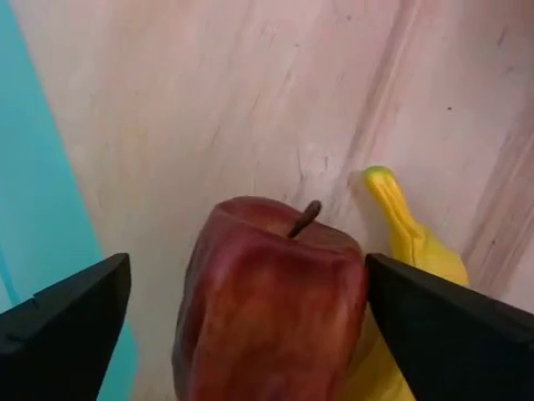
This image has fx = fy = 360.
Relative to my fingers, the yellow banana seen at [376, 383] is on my right.
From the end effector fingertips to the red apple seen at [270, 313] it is 1 in.
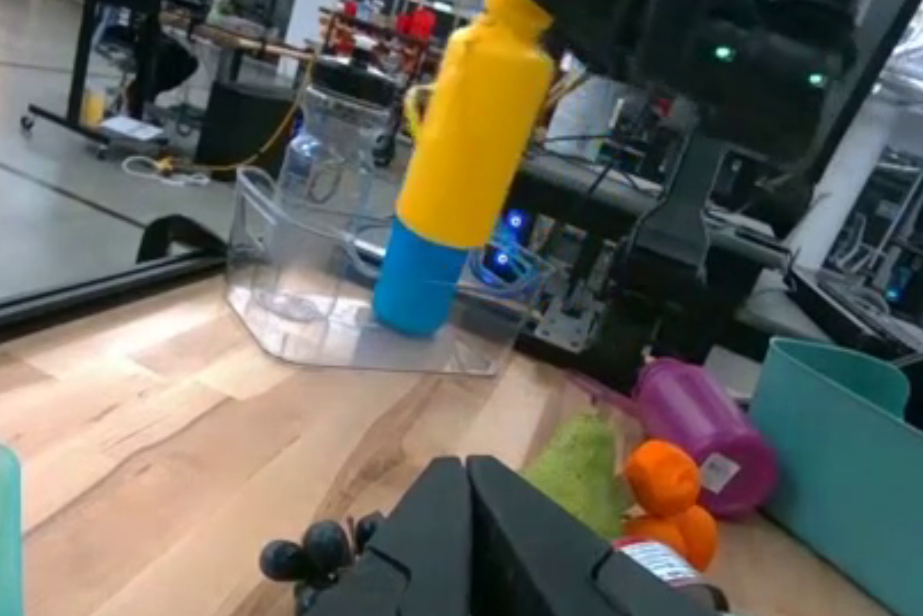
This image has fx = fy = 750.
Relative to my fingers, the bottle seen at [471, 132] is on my right.
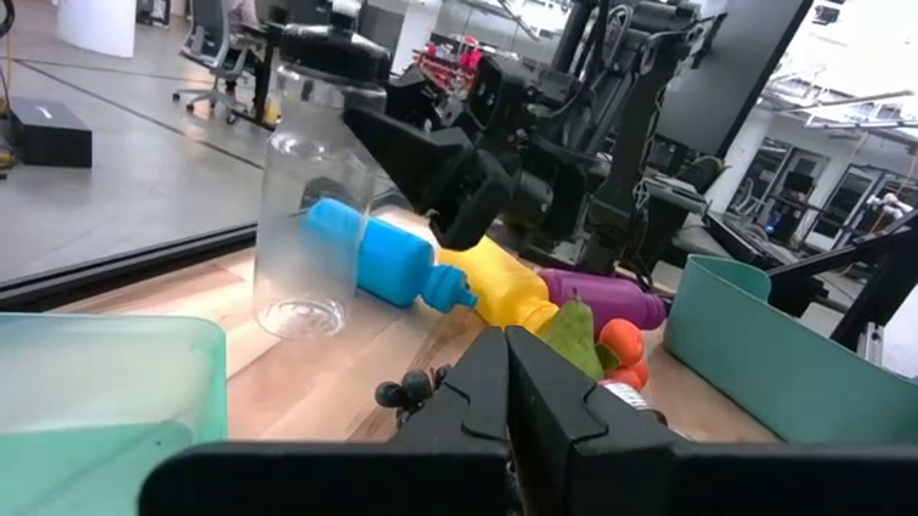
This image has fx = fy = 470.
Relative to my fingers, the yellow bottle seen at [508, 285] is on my right.
